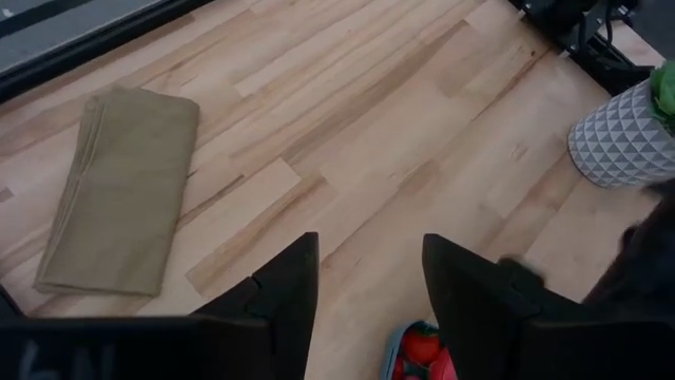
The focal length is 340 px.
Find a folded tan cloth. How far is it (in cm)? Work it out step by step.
Pixel: (120, 201)
Edges: (95, 292), (147, 90)
Size in the image = √((147 − 95)² + (292 − 90)²) = 209 px
Physical size ≈ 23.8 cm
Depth = focal length × physical size ÷ size in the image = 340 × 23.8 ÷ 209 = 38.7 cm
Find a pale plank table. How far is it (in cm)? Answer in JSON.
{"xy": [359, 116], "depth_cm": 49.0}
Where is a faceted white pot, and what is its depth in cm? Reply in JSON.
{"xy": [618, 137], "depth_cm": 46.0}
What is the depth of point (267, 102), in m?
0.466
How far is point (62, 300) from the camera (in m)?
0.346
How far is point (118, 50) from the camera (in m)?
0.444
